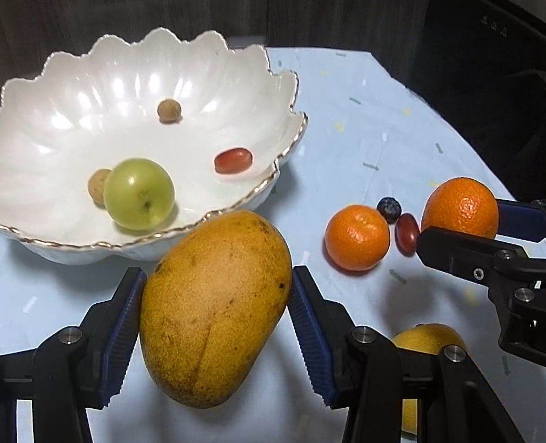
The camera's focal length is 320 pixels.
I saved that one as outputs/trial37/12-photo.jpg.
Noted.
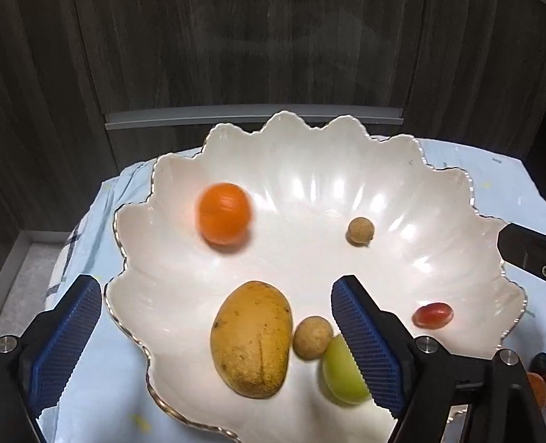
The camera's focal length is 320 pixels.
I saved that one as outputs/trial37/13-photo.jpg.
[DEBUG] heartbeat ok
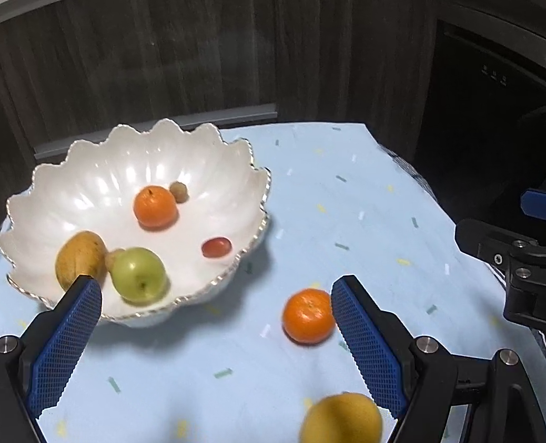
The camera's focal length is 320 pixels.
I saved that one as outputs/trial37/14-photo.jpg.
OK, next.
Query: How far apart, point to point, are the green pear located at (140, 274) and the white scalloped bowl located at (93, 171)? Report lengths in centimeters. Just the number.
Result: 19.6
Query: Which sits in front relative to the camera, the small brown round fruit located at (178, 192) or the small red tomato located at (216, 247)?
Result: small red tomato
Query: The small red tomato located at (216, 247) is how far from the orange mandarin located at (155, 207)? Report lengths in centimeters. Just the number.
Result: 8.0
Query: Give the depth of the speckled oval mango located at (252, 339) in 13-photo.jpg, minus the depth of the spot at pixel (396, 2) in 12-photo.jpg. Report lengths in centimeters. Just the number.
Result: -42.9
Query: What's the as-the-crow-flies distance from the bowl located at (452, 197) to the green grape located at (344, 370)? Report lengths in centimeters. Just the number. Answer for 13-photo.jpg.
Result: 17.9
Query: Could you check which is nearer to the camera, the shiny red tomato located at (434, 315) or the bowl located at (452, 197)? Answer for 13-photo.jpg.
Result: shiny red tomato
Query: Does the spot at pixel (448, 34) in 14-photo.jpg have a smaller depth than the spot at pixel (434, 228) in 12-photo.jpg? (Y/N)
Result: N
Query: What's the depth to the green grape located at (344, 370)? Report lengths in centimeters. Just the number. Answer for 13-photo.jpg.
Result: 15.9
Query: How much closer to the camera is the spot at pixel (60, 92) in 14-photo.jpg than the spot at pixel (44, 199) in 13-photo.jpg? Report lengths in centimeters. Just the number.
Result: 13.7
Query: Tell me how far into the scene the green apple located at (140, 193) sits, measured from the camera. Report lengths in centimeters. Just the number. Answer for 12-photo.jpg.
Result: 18.5
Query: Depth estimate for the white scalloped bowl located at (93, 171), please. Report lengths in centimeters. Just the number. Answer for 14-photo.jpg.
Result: 36.2
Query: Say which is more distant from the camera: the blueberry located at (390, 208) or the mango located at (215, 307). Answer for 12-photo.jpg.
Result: blueberry
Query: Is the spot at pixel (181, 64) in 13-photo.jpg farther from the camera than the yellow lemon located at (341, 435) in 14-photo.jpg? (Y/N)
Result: Y
